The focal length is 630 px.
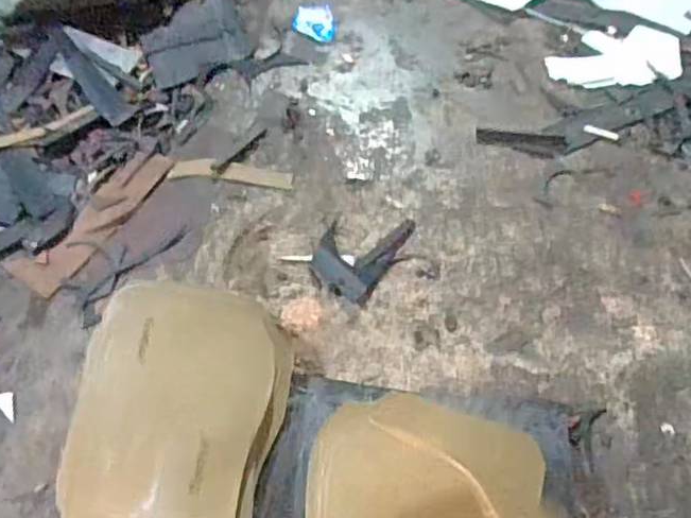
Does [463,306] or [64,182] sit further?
[64,182]

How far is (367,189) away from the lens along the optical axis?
0.842 m

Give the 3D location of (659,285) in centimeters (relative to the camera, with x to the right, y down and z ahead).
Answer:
(36.5, 3.1, 75.1)

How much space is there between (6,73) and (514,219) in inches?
32.28

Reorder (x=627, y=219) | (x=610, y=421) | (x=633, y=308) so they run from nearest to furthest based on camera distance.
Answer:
(x=610, y=421) → (x=633, y=308) → (x=627, y=219)

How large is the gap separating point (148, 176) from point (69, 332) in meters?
0.249

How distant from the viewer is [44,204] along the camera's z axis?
2.831 ft

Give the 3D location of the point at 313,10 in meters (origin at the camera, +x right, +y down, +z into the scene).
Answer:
(-0.054, -0.417, 1.064)

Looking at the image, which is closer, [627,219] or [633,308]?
[633,308]

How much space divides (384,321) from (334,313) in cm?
5.9

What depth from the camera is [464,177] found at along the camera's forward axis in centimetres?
84.7

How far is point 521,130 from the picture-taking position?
897mm

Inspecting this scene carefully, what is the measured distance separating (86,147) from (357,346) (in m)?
0.518

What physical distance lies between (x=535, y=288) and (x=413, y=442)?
0.984 ft

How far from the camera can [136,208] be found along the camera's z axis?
850 mm

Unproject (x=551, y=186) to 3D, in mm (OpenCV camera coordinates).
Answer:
(268, -95, 839)

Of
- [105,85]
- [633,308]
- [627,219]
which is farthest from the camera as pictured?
[105,85]

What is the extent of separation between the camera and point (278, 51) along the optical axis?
992mm

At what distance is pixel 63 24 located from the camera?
1.015 m

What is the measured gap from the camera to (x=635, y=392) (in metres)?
0.669

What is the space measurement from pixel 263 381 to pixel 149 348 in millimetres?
122

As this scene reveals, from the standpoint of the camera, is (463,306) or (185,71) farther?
(185,71)

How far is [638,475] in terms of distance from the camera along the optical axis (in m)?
0.621
